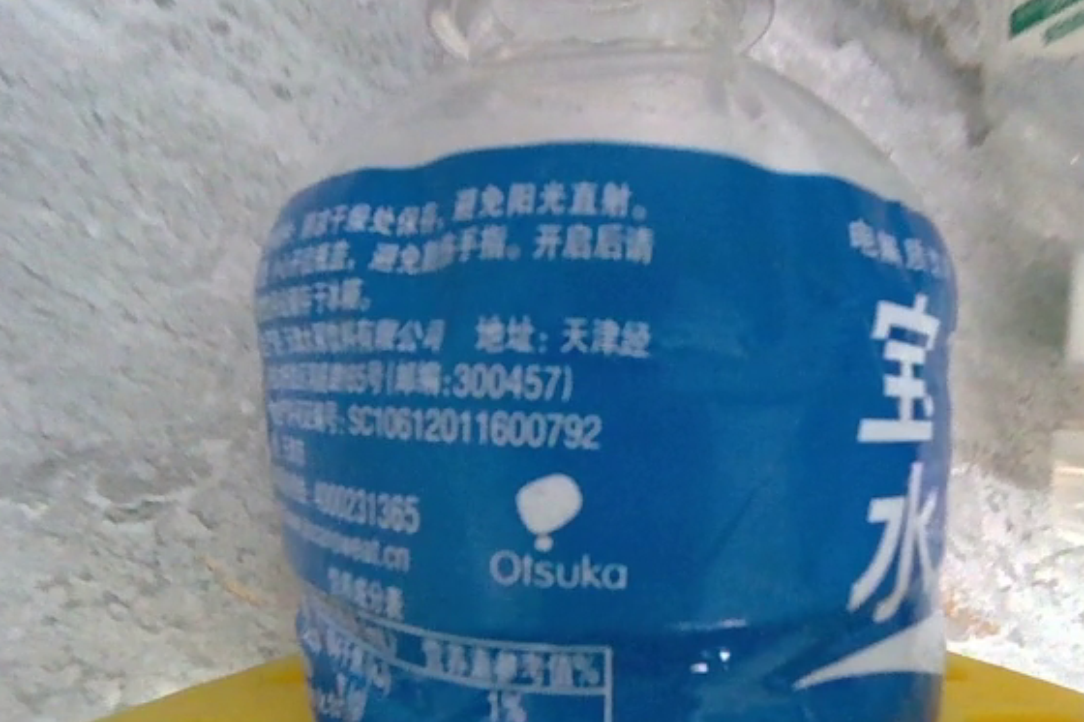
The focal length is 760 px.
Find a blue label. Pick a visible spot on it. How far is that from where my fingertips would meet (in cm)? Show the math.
Where the fingertips would meet: at (610, 679), depth ~ 9.3 cm
Blue label: at (610, 432), depth ~ 5.5 cm
Ahead = object depth - fingertip depth = 5.5 - 9.3 = -3.8 cm
Right of the fingertips ~ -0.1 cm
Down from the fingertips ~ -3.2 cm
Straight-line distance = sqrt(ahead**2 + right**2 + down**2) = sqrt((-3.8)**2 + (-0.1)**2 + (-3.2)**2) = 5.0 cm
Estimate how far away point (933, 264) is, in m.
0.070
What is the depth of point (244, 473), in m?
0.109
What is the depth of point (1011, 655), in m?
0.137
